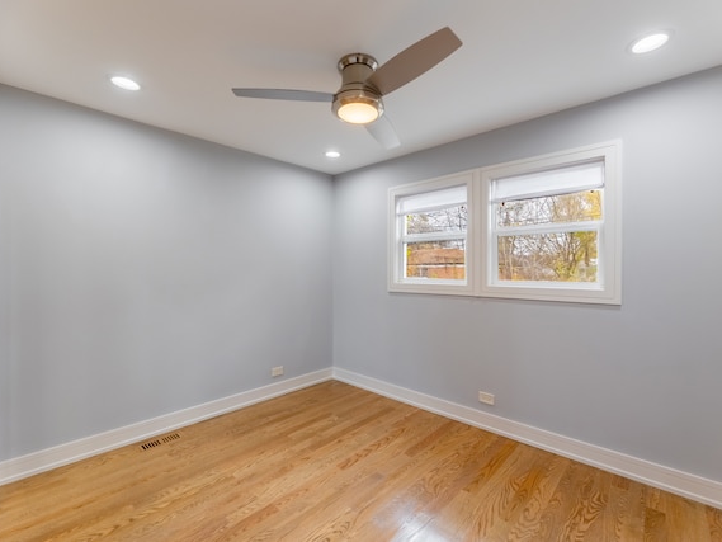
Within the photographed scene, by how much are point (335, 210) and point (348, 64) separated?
240 centimetres

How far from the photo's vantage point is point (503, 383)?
286 cm

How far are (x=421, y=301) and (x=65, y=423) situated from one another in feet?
9.50

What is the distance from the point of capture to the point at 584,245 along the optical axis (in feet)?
8.31

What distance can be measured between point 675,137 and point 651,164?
0.18m

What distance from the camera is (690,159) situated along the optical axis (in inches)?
80.1

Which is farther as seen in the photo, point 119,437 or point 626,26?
point 119,437

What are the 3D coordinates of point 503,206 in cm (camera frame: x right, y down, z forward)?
(121, -55, 295)

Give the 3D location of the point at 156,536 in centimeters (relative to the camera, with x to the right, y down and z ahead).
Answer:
(-104, 136, 187)

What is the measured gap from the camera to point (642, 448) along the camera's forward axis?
86.9 inches

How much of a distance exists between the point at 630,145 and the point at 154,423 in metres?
4.07

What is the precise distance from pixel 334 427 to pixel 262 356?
1096 millimetres

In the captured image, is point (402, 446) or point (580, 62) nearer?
point (580, 62)

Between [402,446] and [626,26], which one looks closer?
[626,26]

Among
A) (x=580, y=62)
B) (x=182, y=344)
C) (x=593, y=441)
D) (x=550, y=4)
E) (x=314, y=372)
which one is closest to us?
(x=550, y=4)

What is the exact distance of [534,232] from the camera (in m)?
2.75

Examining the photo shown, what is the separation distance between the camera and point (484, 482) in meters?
2.24

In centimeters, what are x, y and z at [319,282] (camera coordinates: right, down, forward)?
(-48, 13, 420)

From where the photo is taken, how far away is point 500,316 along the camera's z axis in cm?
288

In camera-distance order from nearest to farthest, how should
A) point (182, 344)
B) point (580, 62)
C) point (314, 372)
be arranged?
point (580, 62) < point (182, 344) < point (314, 372)

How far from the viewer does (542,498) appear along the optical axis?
2.08 metres

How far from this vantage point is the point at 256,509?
2049 mm

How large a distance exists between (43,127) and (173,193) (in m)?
0.86
